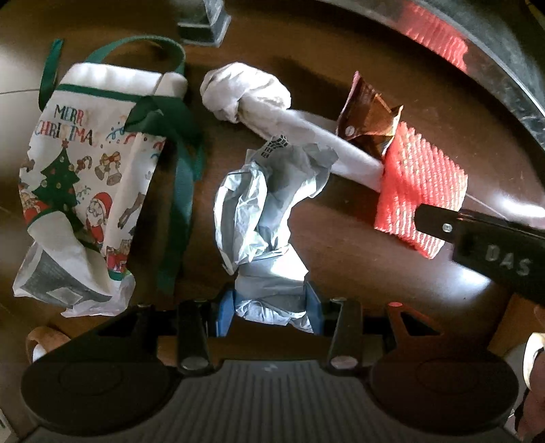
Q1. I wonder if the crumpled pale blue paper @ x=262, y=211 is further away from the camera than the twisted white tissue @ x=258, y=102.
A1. no

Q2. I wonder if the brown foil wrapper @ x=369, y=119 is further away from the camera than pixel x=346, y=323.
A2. yes

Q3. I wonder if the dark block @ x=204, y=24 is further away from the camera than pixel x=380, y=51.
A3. no

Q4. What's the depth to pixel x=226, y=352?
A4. 21.0 centimetres

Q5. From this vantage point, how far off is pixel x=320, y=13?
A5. 17.5 centimetres

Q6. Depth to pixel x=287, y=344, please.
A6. 21.2 centimetres

